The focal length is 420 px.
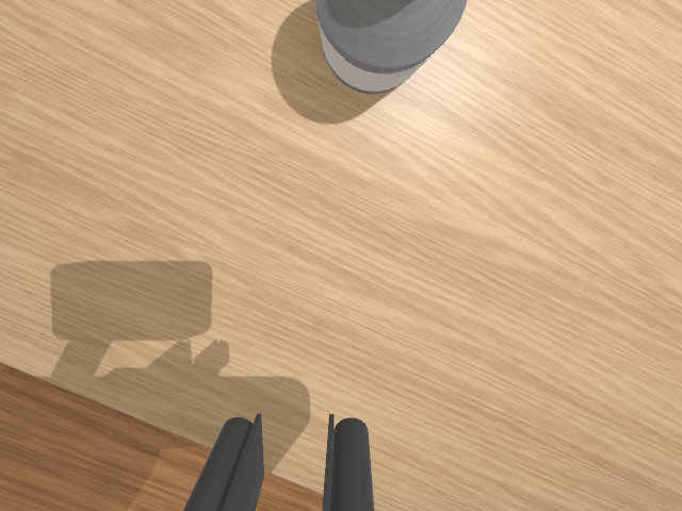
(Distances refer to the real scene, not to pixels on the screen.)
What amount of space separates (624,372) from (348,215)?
24.8 cm

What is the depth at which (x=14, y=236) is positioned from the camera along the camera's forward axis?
30.0 cm

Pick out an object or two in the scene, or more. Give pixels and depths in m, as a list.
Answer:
- bottle (383, 38): 0.169 m

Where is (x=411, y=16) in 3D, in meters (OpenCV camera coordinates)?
(0.027, -0.091, 0.160)

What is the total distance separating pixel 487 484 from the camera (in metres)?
0.35

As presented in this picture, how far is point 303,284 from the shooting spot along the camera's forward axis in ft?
1.01

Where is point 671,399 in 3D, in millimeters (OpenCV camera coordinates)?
(262, 114, 334)

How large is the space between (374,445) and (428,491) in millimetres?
65

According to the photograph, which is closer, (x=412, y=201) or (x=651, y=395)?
(x=412, y=201)

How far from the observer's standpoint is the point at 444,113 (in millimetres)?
279

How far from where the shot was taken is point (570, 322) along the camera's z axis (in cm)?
31.7

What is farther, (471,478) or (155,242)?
(471,478)

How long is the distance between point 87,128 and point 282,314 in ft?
0.60

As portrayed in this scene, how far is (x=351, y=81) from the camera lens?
0.805ft

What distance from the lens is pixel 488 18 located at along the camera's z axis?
0.27 meters

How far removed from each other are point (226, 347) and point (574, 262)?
0.27 meters

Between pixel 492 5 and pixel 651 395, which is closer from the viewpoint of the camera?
pixel 492 5

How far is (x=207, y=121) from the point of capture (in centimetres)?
28.0
